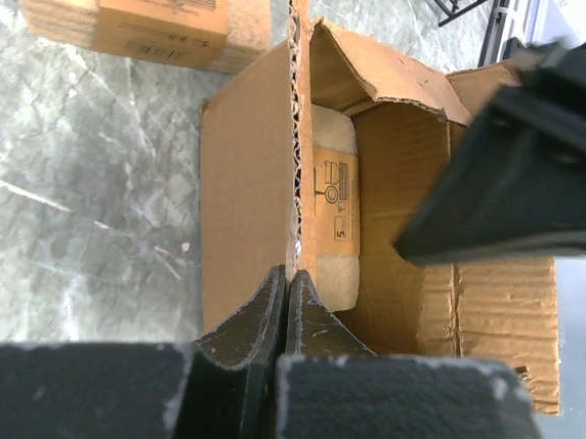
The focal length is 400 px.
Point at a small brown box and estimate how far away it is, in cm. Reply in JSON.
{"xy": [145, 18], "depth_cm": 22.8}
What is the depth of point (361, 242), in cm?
29.8
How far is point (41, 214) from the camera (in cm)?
23.9
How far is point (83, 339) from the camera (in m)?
0.25
